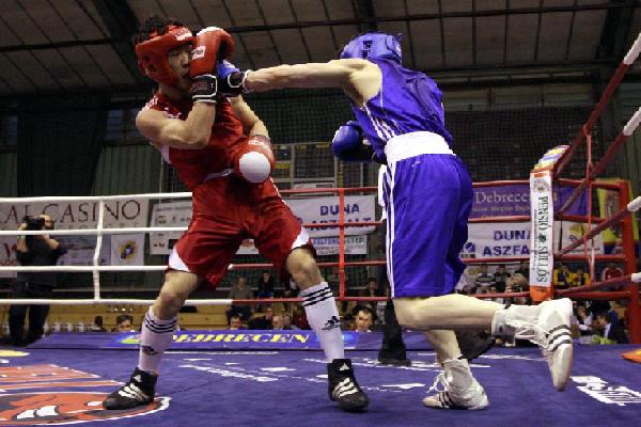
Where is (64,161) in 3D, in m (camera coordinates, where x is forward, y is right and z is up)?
(10.91, -4.47, 0.91)

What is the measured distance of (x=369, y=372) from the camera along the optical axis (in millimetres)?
2986

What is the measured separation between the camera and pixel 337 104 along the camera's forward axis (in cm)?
1022

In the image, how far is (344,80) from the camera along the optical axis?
189 centimetres

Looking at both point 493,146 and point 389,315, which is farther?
point 493,146

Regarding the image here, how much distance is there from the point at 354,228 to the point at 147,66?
22.8 feet

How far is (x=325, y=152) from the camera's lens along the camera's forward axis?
10.1 m

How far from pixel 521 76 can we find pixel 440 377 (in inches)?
353

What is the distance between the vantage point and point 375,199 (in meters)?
8.96

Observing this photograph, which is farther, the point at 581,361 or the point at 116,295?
the point at 116,295

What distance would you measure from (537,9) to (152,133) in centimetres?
786

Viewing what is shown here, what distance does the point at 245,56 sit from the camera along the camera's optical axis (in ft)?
32.8

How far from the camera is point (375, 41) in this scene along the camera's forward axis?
2.05 m

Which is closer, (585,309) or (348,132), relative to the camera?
(348,132)

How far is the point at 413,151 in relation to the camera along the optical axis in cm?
185

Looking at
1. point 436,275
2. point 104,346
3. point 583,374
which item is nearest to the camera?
point 436,275

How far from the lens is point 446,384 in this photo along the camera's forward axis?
199 centimetres

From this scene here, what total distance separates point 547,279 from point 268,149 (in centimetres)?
244

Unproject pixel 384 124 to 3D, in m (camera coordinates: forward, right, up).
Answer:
(1.92, 0.20, 0.27)

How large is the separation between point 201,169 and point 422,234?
0.90 m

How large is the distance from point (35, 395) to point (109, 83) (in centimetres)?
954

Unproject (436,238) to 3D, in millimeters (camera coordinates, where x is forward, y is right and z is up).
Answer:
(1743, 324, -70)

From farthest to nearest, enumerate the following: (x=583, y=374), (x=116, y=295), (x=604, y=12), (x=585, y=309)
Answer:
1. (x=116, y=295)
2. (x=604, y=12)
3. (x=585, y=309)
4. (x=583, y=374)
